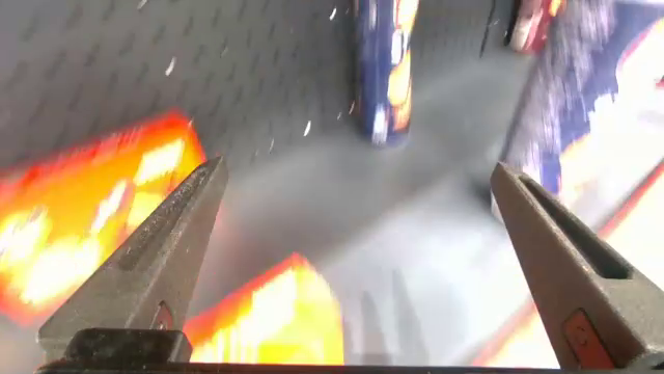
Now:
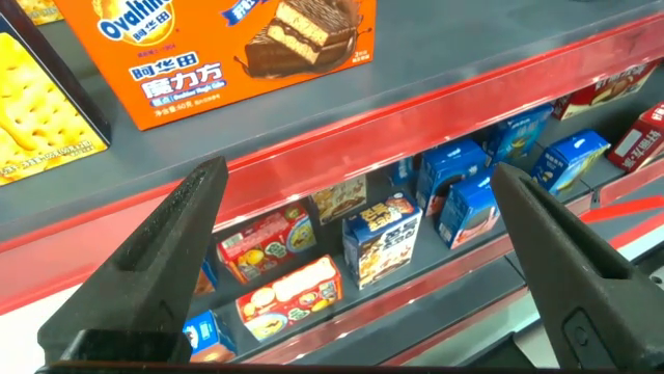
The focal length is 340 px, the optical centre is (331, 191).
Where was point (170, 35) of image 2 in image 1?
out of view
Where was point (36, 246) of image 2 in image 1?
out of view
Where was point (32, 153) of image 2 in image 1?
out of view
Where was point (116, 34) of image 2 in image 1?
out of view
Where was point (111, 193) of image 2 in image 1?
out of view
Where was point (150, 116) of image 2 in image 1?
out of view
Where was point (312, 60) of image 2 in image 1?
out of view
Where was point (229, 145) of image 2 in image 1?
out of view
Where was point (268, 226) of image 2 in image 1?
out of view
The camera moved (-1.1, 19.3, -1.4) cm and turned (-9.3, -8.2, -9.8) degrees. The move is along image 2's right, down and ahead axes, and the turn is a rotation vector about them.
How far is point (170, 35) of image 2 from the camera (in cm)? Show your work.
In image 1: out of view, so can't triangulate
Estimated depth ≈ 17.8 cm
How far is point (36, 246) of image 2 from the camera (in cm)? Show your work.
In image 1: out of view, so can't triangulate
Estimated depth ≈ 17.3 cm
